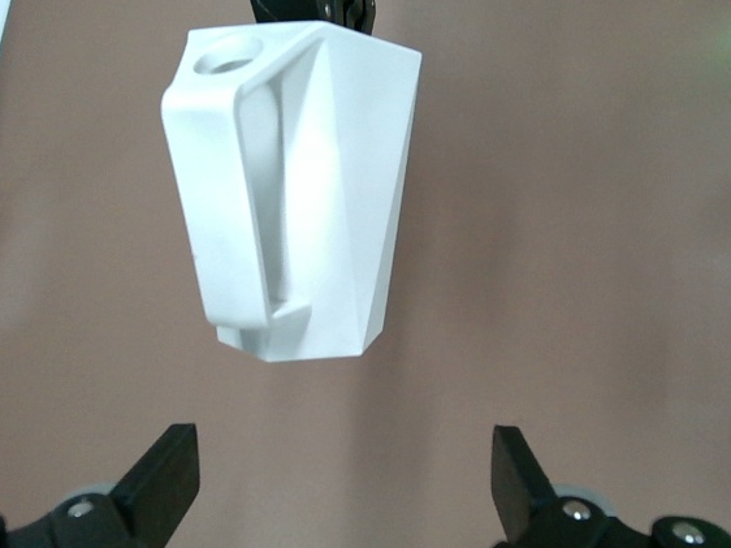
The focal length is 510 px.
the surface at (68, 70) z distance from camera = 0.62 m
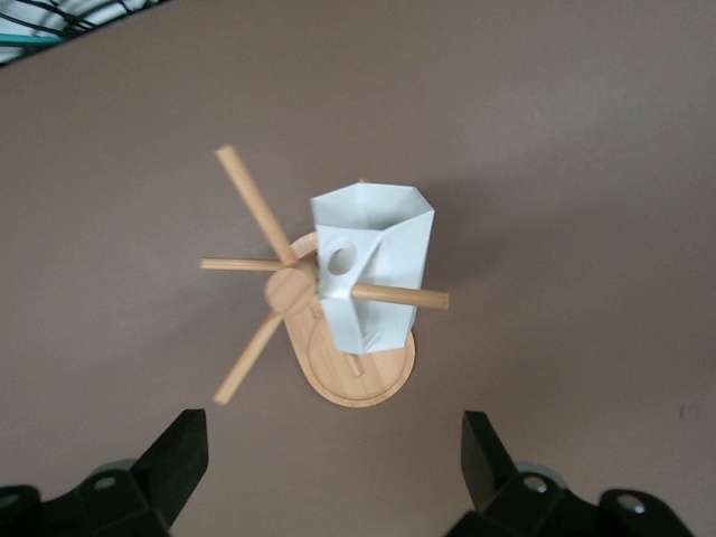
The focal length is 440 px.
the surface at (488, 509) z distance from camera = 0.09 m
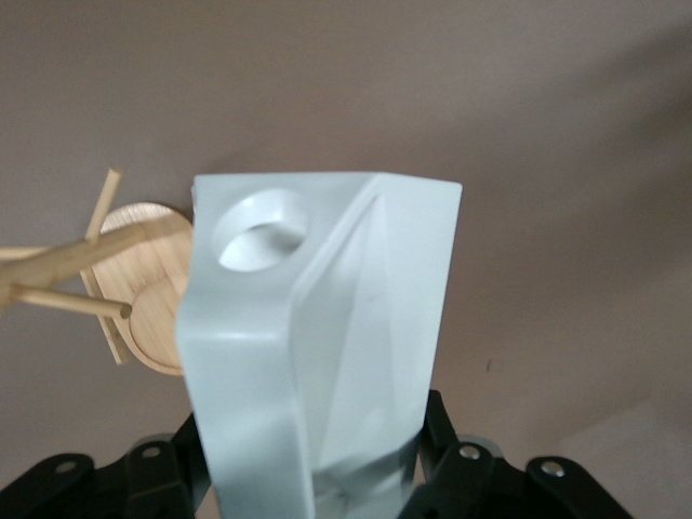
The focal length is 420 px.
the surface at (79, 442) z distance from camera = 0.53 m
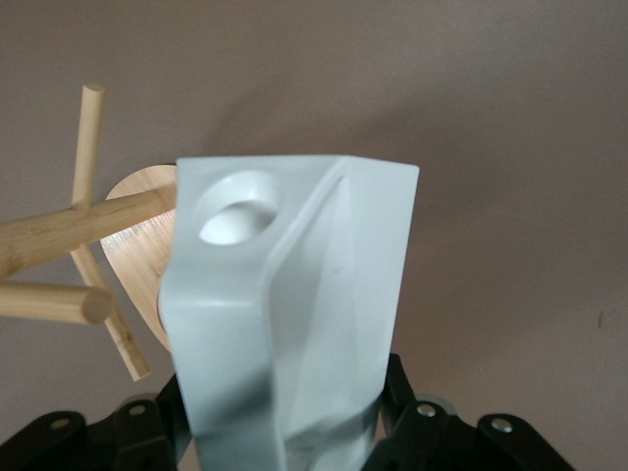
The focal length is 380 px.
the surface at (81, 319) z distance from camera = 0.09 m
